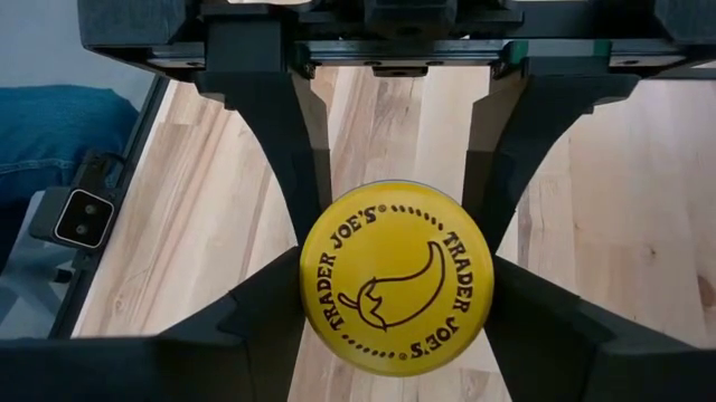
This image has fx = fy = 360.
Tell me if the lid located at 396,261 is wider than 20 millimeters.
Yes.
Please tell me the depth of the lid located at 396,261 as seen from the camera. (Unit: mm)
88
